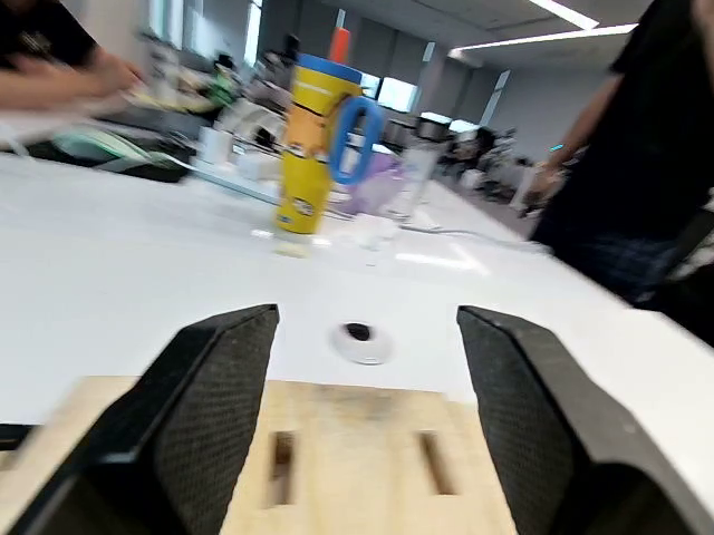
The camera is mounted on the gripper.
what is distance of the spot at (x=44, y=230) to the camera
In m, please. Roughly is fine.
0.31 meters

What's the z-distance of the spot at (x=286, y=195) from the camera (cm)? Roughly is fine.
45 centimeters

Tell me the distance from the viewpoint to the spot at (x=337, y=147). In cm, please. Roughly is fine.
41 centimeters

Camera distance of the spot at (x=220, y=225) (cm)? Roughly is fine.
42 centimeters

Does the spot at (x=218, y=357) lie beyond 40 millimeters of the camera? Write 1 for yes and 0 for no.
1

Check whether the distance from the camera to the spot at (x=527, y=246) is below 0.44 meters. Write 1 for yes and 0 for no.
0

